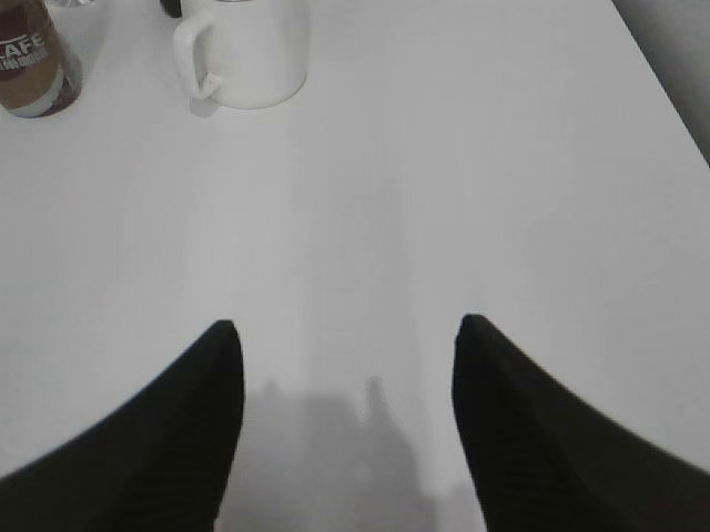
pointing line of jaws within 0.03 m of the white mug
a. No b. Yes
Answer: a. No
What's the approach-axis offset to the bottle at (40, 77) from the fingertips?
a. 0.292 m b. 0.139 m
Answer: a. 0.292 m
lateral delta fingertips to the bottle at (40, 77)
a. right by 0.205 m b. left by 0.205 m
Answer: b. left by 0.205 m
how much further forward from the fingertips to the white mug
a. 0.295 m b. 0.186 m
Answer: a. 0.295 m
